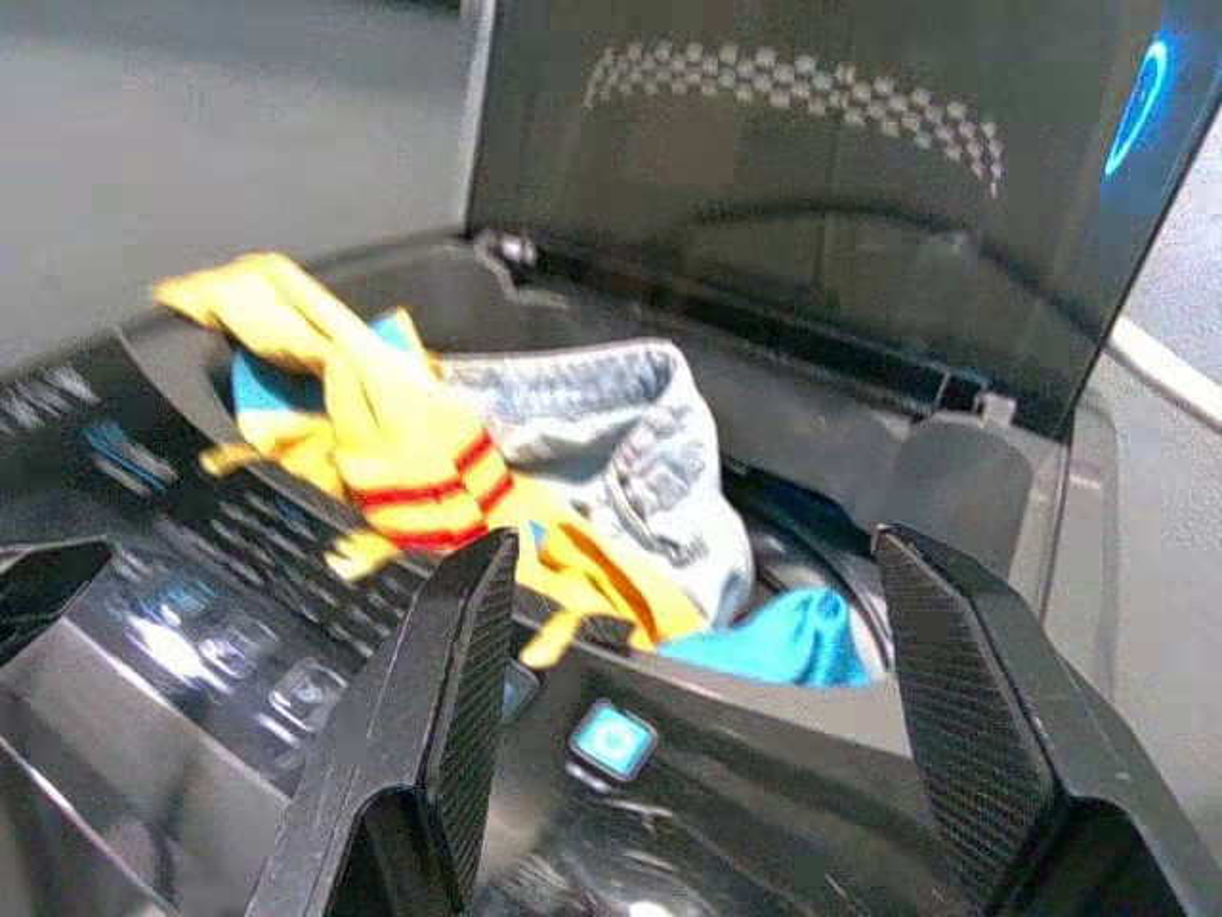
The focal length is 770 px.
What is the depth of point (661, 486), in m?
0.437
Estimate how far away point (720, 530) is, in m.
0.420
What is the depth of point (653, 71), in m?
0.496
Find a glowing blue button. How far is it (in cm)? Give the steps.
Pixel: (611, 736)
Endpoints: (581, 721), (646, 762)
Span in the image = sqrt((646 - 581)^2 + (762 - 721)^2) = 77 px
True span ≈ 1.9 cm
Depth = focal length * true span / span in the image = 770 * 1.9 / 77 = 19.0 cm
